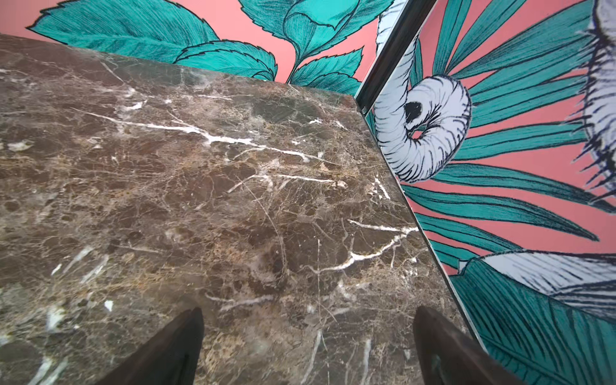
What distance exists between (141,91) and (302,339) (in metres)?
0.347

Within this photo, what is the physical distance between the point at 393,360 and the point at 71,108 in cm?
43.4

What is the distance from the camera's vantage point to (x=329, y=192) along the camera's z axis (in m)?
0.307

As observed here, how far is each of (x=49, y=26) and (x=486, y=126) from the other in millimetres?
609

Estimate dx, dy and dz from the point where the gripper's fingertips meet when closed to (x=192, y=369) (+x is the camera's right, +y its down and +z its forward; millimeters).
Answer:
(-46, 14, -8)

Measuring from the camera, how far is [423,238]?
322 mm

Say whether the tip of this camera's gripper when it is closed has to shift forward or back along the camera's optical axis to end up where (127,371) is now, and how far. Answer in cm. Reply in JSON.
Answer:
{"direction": "back", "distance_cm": 3.4}

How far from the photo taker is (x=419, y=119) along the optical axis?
0.406m

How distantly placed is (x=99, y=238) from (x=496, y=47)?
511mm

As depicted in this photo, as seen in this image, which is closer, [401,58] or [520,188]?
[520,188]

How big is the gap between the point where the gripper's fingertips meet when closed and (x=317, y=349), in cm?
13.6

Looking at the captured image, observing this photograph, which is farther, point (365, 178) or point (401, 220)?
point (365, 178)

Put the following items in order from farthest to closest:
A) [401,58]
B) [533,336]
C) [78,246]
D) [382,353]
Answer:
[401,58] → [533,336] → [382,353] → [78,246]

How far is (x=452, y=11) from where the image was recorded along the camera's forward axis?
1.134 feet

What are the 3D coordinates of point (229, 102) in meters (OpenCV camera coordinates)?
(-0.117, -0.137, 0.334)

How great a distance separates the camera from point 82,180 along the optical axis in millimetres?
210

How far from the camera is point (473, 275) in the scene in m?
0.336

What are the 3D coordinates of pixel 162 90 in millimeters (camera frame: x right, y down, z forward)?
(-200, -141, 303)

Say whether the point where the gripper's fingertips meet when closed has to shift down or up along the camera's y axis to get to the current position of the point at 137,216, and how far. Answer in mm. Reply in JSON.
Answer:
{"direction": "up", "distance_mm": 34}

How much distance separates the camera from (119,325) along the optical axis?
0.167 m

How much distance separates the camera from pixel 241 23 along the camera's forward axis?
33.6 centimetres

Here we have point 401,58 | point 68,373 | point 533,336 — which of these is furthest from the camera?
point 401,58

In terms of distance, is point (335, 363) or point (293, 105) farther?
point (293, 105)

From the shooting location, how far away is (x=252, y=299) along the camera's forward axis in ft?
0.675

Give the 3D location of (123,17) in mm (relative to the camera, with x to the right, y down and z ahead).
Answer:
(-248, -230, 296)

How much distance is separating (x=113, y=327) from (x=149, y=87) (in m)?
0.278

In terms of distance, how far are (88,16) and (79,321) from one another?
1.166 feet
